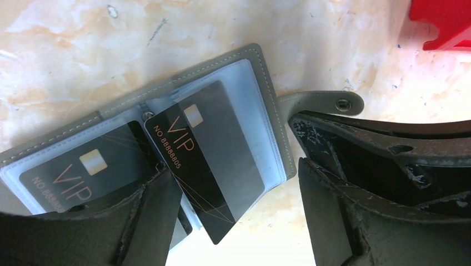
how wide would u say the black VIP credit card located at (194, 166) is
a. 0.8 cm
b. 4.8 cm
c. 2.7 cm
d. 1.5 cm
b. 4.8 cm

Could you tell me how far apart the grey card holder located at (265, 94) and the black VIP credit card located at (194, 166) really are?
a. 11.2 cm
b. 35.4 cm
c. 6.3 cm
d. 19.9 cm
c. 6.3 cm

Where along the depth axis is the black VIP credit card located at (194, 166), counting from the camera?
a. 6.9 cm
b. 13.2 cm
b. 13.2 cm

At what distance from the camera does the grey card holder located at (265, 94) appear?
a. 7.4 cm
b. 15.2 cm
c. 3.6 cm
b. 15.2 cm

